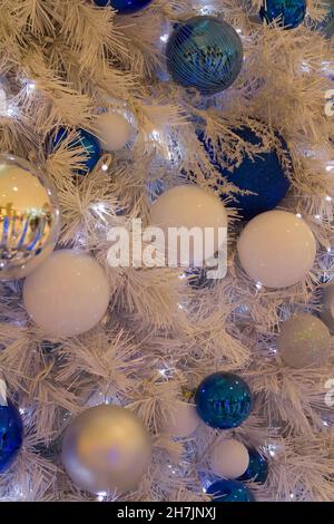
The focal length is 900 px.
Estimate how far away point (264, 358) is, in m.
1.182
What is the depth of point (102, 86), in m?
1.003
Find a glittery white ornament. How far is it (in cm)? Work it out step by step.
Location: (67, 293)
Opposite edges: (37, 323), (97, 262)
Size in pixels = sqrt((97 - 37)^2 + (323 - 262)^2) = 86 px
Physical size ≈ 9.3 cm
Distance from the camera = focal length * physical size / size in pixels = 900 * 9.3 / 86 = 97.3 cm
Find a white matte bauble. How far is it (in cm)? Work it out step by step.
Location: (106, 449)
Opposite edges: (66, 469), (145, 429)
Size in pixels = sqrt((145 - 66)^2 + (469 - 429)^2) = 89 px
Physical size ≈ 9.8 cm
Distance from the camera = focal length * physical size / size in pixels = 900 * 9.8 / 89 = 99.1 cm
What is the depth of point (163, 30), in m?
1.082
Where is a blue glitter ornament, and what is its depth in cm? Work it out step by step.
Location: (254, 175)
Opposite edges: (233, 129), (272, 209)
Size in pixels = sqrt((272 - 233)^2 + (209 - 129)^2) = 89 px
Physical size ≈ 10.7 cm
Distance from the camera = focal length * physical size / size in pixels = 900 * 10.7 / 89 = 108.2 cm
